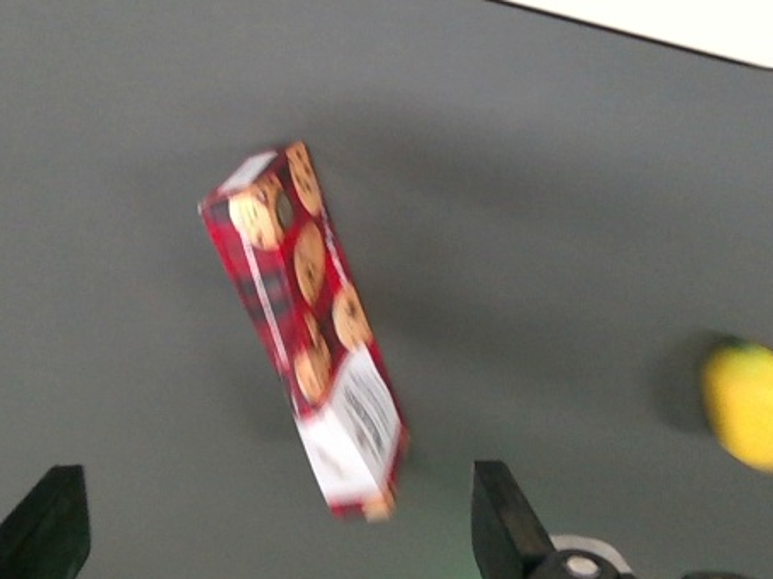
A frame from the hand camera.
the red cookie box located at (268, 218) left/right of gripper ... left
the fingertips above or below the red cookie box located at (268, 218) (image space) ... below
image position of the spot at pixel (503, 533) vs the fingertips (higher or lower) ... lower
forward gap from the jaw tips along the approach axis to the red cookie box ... 20 cm
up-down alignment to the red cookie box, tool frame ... up by 4 cm
